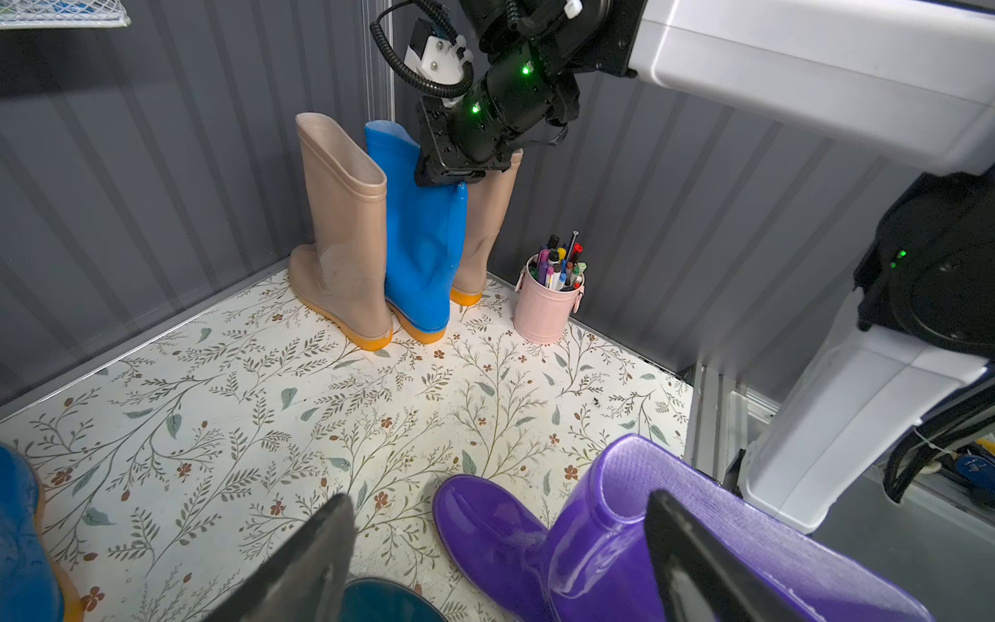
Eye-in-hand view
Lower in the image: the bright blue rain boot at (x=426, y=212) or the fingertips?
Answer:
The fingertips
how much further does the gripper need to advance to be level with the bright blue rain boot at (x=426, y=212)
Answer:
0.375 metres
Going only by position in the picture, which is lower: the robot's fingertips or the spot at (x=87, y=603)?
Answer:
The spot at (x=87, y=603)
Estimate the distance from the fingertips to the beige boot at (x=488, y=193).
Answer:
0.439 metres
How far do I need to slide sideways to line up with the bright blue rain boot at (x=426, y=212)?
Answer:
Left by 0.087 metres
